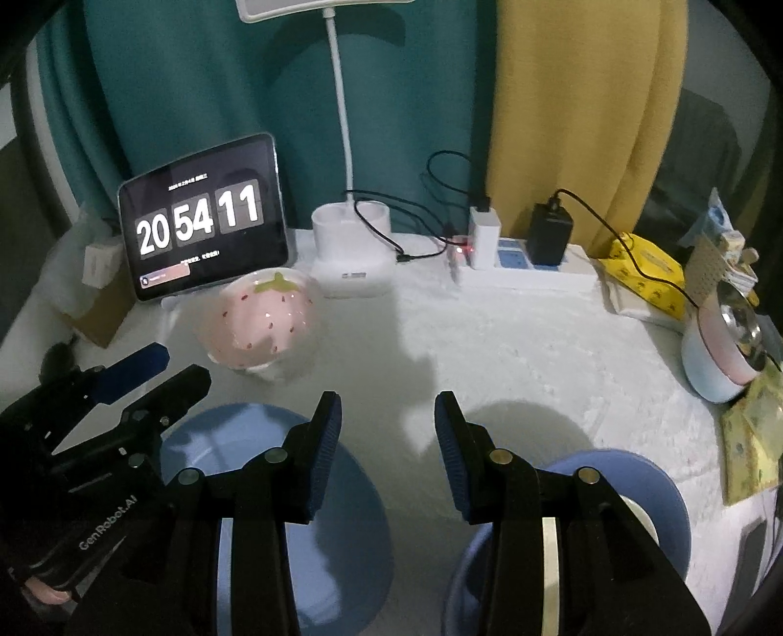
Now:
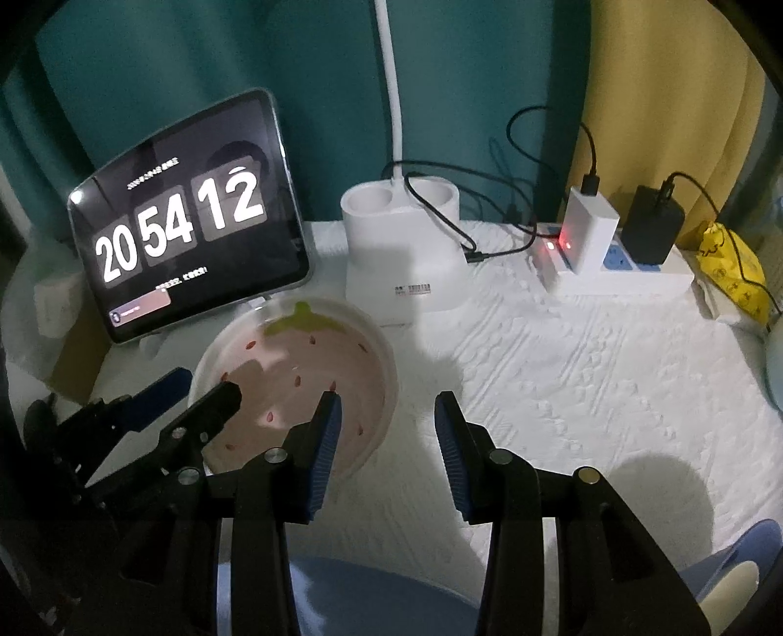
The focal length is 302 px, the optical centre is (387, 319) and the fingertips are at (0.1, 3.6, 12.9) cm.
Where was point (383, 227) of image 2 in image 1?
[337, 233]
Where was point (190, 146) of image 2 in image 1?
[215, 166]
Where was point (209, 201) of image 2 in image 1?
[226, 206]
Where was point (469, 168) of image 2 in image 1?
[403, 195]
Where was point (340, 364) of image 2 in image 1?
[299, 315]
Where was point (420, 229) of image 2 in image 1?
[361, 236]
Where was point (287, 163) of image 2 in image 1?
[280, 186]
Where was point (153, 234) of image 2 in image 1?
[184, 224]
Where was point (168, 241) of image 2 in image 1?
[194, 230]
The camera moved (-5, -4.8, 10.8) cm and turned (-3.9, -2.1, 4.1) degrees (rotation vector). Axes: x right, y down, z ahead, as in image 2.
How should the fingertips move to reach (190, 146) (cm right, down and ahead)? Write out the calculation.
Same point in image 1: (215, 166)
Lens distortion: too large to triangulate
Estimated depth ≈ 18.0 cm
Right of the camera ≈ -16.5 cm
Down from the camera ≈ -14.4 cm
Offset = (right, down, depth) - fingertips = (-16.5, -14.4, 18.0) - (0.1, 3.6, 12.9) = (-16.6, -18.0, 5.1) cm
Would the fingertips close on that exact spot? no
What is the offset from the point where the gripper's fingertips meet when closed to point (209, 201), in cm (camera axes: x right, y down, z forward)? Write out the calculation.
Same point in image 1: (226, 206)
Lens distortion: too large to triangulate
Estimated depth ≈ 20.3 cm
Right of the camera ≈ -14.7 cm
Down from the camera ≈ -9.7 cm
Offset = (right, down, depth) - fingertips = (-14.7, -9.7, 20.3) - (0.1, 3.6, 12.9) = (-14.8, -13.3, 7.4) cm
Would the fingertips close on that exact spot? no
